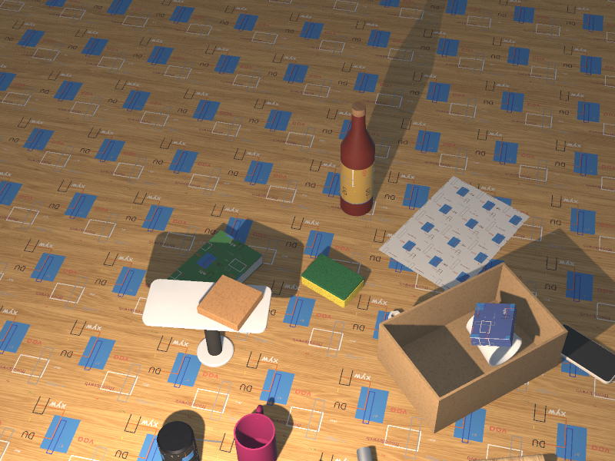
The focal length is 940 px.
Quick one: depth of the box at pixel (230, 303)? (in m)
1.78 m

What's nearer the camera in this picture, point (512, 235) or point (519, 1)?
Point (512, 235)

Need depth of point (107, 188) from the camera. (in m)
2.24 m

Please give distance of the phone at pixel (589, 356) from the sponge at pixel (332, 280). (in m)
0.55 m

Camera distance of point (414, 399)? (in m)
1.81 m

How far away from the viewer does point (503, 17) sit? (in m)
2.65 m

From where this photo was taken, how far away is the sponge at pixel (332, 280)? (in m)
2.00 m

